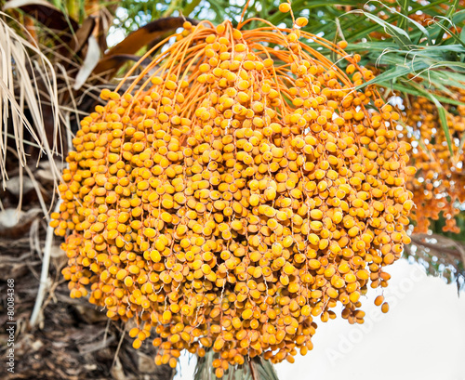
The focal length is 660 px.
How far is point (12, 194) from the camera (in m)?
1.302
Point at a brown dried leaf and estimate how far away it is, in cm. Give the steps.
Pixel: (87, 62)
Edges: (77, 89), (96, 39)
Size in the image = √((96 − 77)² + (89 − 39)²) = 53 px
Actual size ≈ 9.9 cm
Depth = focal length × actual size ÷ size in the image = 660 × 9.9 ÷ 53 = 123.3 cm
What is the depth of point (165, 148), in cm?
96.7
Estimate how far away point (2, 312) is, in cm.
126.3
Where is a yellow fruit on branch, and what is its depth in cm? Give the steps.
Pixel: (236, 193)
Edges: (72, 294), (384, 104)
Size in the image = √((384 − 72)² + (294 − 104)²) = 365 px
Actual size ≈ 54.7 cm
Depth = focal length × actual size ÷ size in the image = 660 × 54.7 ÷ 365 = 98.9 cm
